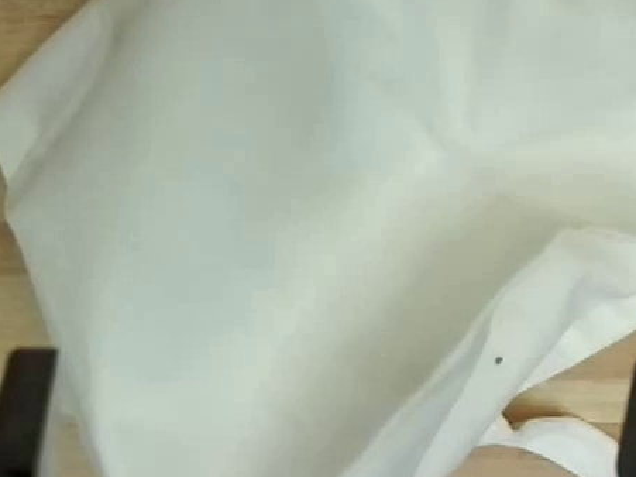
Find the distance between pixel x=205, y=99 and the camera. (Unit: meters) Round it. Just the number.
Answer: 0.22
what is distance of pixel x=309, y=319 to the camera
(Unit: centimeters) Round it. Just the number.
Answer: 24
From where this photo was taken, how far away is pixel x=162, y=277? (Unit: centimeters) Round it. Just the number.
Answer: 23
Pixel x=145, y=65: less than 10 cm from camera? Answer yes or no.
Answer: no
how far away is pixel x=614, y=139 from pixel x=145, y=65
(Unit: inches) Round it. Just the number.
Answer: 4
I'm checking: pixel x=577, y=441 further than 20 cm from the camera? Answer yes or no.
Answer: yes
